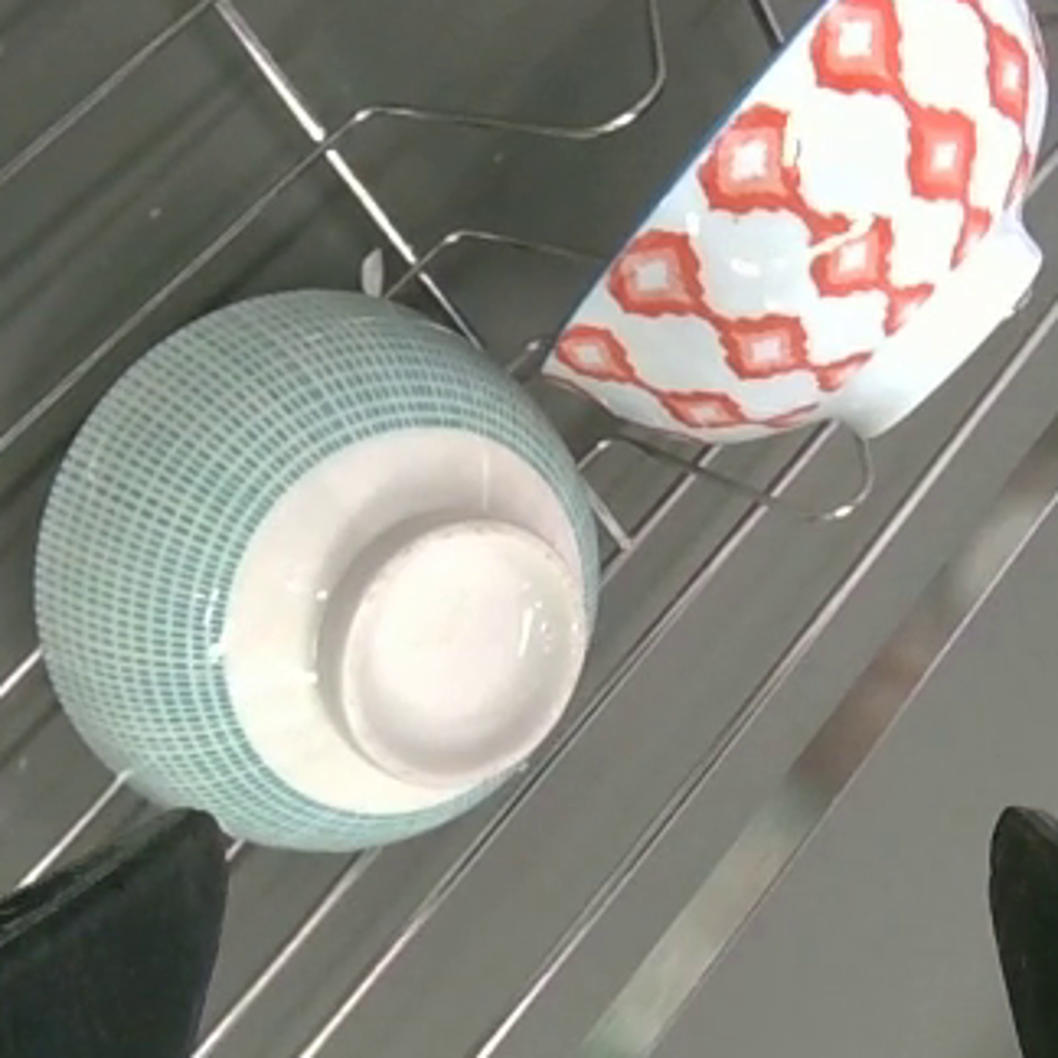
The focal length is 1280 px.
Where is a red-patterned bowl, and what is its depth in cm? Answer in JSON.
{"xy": [837, 249], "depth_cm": 20.3}
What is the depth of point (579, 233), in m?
0.308
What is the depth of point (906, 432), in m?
0.404
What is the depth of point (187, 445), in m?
0.211
